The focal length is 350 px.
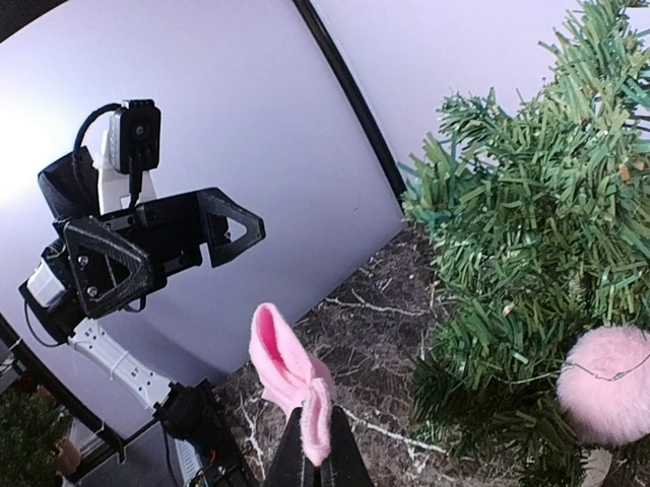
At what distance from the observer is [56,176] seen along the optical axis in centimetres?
24.5

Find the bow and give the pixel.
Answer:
(289, 370)

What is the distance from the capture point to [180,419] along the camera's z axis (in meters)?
0.50

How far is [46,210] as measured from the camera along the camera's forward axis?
1.817 ft

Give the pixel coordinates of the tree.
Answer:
[538,274]

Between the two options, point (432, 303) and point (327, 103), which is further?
point (327, 103)

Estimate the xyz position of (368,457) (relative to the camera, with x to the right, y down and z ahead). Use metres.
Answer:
(0.073, 0.299, 0.423)

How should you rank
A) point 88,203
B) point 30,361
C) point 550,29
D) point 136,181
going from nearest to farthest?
point 136,181 < point 88,203 < point 550,29 < point 30,361

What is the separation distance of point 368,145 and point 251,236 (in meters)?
0.75

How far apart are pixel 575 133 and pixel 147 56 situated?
0.77m

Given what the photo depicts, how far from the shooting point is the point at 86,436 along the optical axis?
74.5cm

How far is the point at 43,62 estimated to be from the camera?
0.50 m

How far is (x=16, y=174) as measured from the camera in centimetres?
51.1

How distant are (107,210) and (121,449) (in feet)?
2.40

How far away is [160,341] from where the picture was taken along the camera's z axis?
706 mm

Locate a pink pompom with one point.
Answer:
[609,386]

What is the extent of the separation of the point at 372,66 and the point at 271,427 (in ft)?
2.67

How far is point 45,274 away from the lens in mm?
392

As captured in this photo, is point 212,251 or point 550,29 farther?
point 550,29

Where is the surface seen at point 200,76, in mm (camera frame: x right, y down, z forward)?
(-254, -369, 678)
